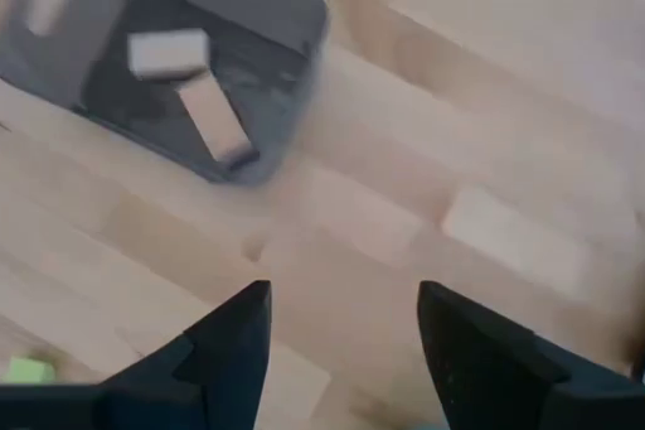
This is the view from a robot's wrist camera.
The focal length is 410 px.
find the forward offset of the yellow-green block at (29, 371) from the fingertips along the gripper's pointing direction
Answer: 168mm
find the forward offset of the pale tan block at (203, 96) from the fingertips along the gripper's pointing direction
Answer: 225mm
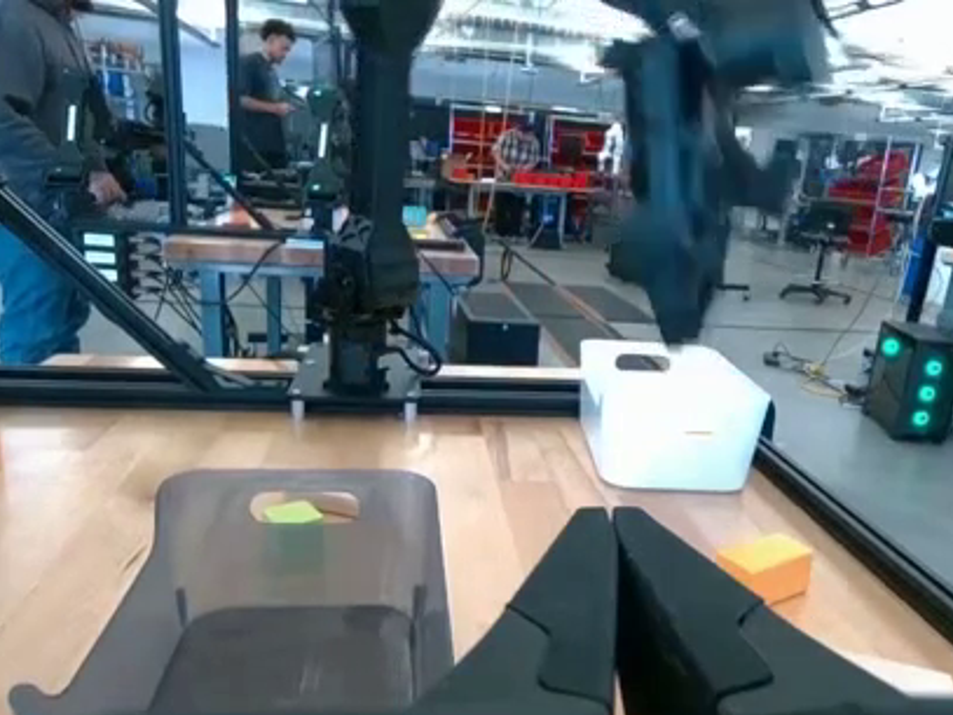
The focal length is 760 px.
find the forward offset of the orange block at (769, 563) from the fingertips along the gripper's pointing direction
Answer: 318mm
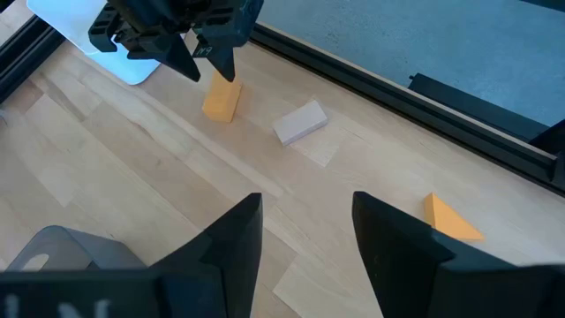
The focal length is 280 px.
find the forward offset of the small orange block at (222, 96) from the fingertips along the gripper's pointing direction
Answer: 265mm
